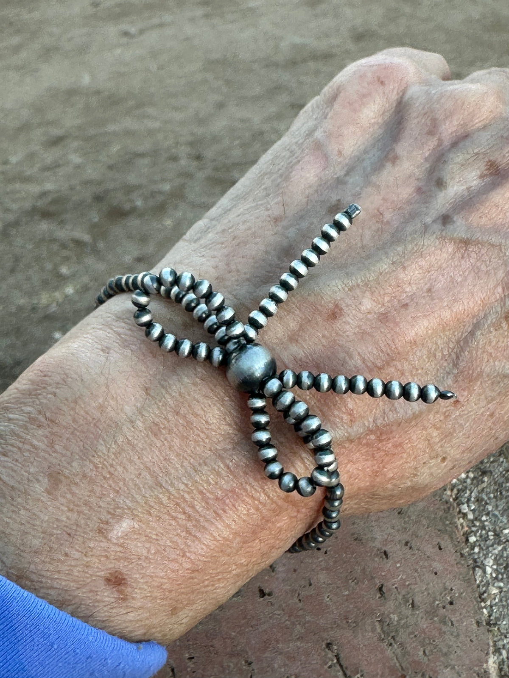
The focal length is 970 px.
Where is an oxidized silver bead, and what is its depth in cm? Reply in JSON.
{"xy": [250, 367], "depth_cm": 15.7}
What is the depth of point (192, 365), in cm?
16.7
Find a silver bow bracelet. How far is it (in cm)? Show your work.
Pixel: (262, 367)
Edge pixels: (172, 269), (343, 491)
Size in the image = √((343 − 172)² + (491 − 269)²) = 280 px
Real size ≈ 4.6 cm
Depth = focal length × real size ÷ size in the image = 970 × 4.6 ÷ 280 = 15.9 cm
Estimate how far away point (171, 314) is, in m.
0.17
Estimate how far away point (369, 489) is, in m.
0.17
